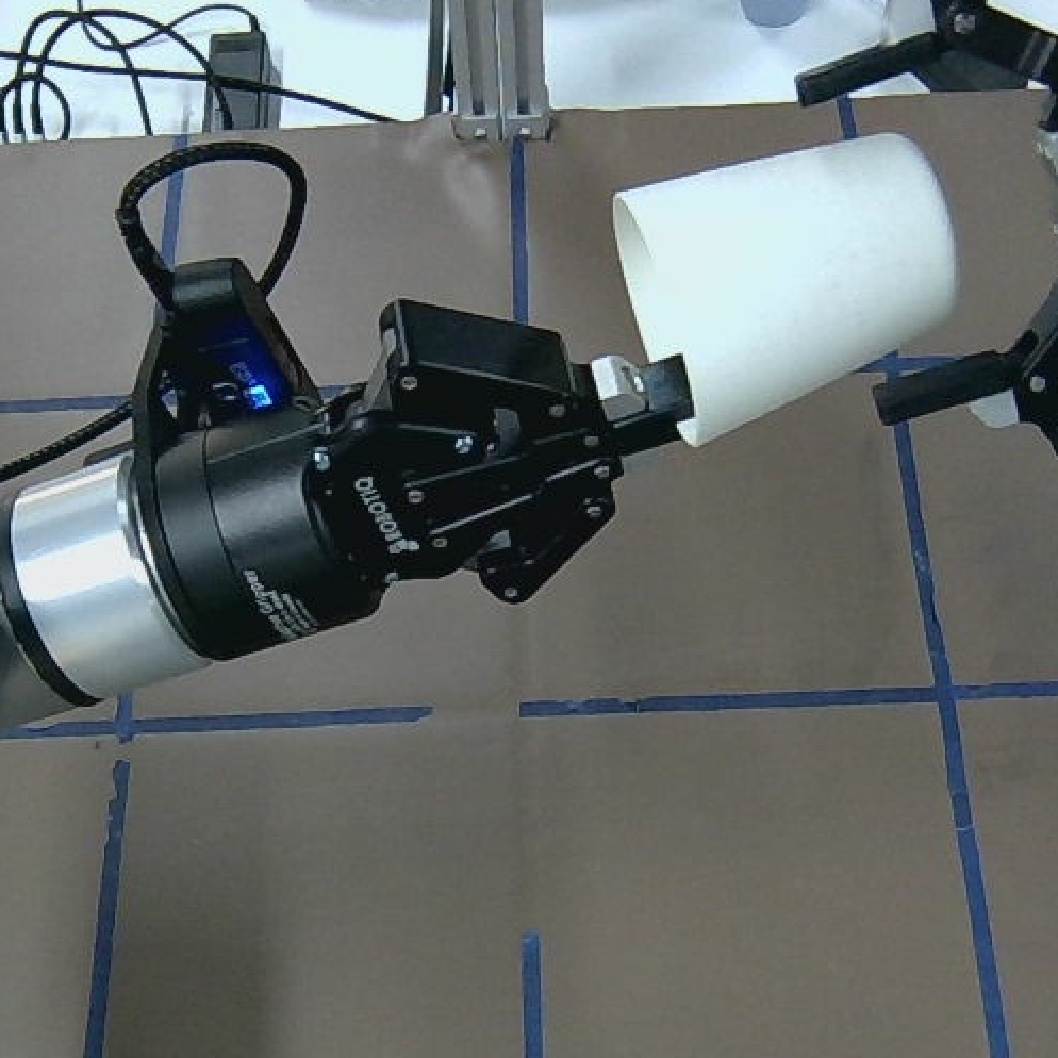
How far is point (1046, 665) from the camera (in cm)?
87.5
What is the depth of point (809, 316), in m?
0.411
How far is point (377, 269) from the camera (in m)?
1.033
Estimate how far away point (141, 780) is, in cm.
87.7
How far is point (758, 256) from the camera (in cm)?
40.4
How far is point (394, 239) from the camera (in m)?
1.038
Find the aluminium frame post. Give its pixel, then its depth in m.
(499, 15), 0.972 m
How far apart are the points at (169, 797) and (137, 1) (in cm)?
78.3
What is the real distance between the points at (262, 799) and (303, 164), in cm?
48.9
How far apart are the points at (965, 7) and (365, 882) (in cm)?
56.6
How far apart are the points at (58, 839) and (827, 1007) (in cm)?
44.7
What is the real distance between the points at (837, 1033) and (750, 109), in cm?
66.1
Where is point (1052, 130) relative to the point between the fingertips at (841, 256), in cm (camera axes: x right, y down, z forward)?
5.0, -2.5, -2.8
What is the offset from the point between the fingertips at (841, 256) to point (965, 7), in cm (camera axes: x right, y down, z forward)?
2.2, -5.1, -4.3
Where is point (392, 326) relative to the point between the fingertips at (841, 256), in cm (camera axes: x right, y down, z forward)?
-13.0, 2.0, 0.2
